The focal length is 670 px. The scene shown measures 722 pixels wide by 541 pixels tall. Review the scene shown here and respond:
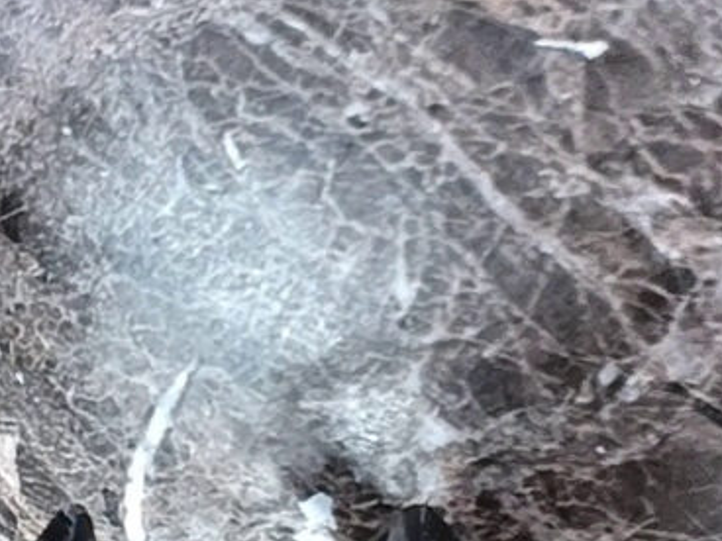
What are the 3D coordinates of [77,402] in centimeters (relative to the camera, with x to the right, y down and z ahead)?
(-5.4, 2.5, 11.9)

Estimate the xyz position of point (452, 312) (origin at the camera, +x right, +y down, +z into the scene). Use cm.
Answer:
(1.2, 0.6, 9.0)

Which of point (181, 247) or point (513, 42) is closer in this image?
point (513, 42)

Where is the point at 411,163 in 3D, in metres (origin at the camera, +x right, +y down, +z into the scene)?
(0.007, -0.014, 0.088)

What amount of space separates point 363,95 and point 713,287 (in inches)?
2.02

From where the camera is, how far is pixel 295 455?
103 millimetres

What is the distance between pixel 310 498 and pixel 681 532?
57mm

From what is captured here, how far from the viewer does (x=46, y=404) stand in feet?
0.402

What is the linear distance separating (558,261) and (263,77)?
48 mm

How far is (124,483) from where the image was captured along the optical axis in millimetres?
118

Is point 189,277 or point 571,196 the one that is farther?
point 189,277

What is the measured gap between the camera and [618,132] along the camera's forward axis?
0.078m

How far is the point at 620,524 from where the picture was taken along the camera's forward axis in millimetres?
85

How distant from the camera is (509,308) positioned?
0.284ft

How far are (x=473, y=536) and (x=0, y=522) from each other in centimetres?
11.5

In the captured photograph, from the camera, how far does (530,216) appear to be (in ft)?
0.274

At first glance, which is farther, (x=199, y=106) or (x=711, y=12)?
(x=199, y=106)

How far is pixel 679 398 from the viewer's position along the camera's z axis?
80 mm

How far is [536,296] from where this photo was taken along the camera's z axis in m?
0.085

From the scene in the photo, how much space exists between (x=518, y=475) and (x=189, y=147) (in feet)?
0.225
